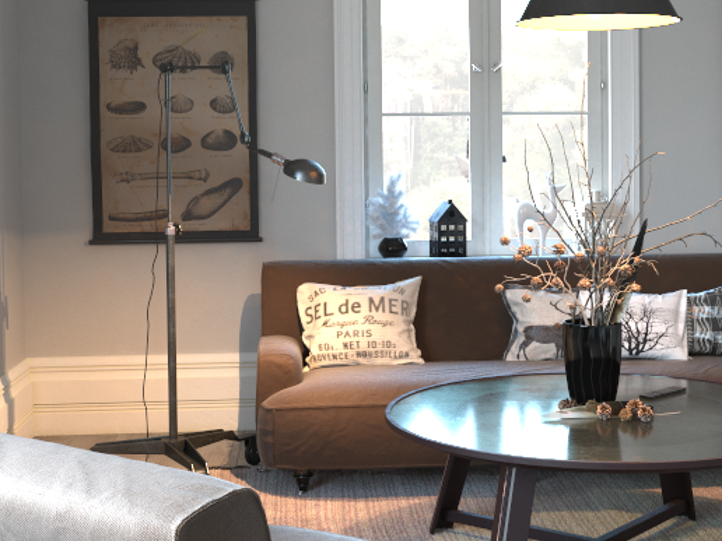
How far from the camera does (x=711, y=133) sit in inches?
230

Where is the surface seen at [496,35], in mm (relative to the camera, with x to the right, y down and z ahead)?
(638, -1111, 5790)

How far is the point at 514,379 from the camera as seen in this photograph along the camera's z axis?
4.32 m

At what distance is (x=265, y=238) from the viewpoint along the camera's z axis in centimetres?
579

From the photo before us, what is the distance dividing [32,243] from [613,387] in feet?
10.0

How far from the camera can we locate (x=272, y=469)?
16.4ft

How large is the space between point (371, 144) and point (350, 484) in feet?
5.66

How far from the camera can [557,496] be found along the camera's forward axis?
4.59 meters

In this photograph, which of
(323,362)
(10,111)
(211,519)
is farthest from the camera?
(10,111)

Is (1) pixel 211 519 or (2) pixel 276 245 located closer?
(1) pixel 211 519

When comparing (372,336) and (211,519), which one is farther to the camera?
(372,336)

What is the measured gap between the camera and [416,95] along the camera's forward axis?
19.0 feet

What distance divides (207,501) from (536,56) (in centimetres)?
436

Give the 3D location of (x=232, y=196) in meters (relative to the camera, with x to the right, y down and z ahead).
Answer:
(-0.59, -0.34, 5.73)

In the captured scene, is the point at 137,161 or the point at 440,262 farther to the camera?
the point at 137,161

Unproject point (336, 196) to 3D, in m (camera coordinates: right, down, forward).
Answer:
(-0.11, -0.35, 5.75)

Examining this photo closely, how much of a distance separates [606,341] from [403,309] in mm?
1468

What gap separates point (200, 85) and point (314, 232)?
0.86m

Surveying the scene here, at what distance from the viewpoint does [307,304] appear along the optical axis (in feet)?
16.7

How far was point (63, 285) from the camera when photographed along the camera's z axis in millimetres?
5770

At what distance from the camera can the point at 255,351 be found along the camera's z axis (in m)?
5.84

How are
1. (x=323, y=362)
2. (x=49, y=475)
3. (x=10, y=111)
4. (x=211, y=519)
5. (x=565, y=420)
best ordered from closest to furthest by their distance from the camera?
1. (x=211, y=519)
2. (x=49, y=475)
3. (x=565, y=420)
4. (x=323, y=362)
5. (x=10, y=111)

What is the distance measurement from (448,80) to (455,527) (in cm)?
236
